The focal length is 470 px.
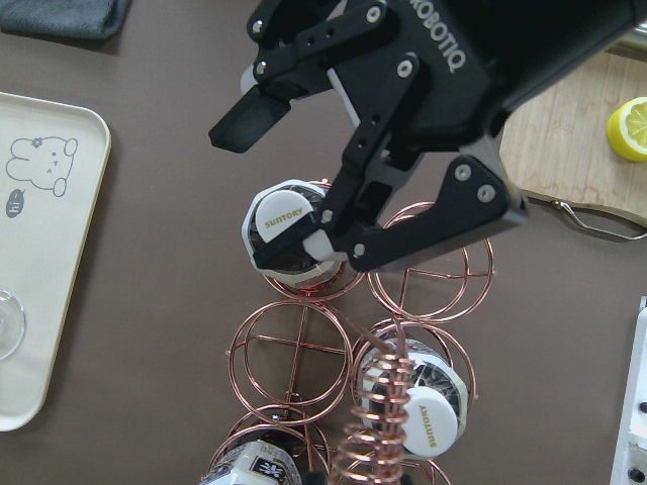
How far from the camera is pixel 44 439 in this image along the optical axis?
42.5 centimetres

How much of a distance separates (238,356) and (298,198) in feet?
0.844

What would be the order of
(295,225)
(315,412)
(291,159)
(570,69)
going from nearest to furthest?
1. (570,69)
2. (295,225)
3. (315,412)
4. (291,159)

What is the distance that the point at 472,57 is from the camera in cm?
14.5

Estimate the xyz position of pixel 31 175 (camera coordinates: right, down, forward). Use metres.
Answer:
(-0.283, -0.068, 0.454)

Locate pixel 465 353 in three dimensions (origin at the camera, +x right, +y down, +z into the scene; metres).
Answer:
(0.133, 0.101, 0.442)

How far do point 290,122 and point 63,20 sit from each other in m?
0.245

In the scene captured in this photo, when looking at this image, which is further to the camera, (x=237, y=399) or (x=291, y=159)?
(x=291, y=159)

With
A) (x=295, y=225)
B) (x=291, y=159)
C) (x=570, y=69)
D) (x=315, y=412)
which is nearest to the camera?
(x=570, y=69)

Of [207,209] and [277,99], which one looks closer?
[277,99]

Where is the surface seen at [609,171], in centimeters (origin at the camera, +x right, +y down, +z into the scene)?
(28.7, -7.5, 47.2)

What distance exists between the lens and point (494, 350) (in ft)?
1.477

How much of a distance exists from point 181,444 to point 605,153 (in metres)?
0.499

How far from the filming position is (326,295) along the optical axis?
0.444 meters

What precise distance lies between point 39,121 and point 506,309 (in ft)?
1.617

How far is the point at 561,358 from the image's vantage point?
452mm

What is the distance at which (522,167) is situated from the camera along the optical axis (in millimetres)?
469

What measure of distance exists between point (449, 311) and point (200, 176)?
0.904 ft

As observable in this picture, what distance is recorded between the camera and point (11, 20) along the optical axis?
1.516ft

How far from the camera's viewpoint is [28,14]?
46.3cm

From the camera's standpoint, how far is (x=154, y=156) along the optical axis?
0.463 metres

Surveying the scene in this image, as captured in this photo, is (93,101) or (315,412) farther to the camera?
(93,101)

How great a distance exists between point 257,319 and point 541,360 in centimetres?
27.4
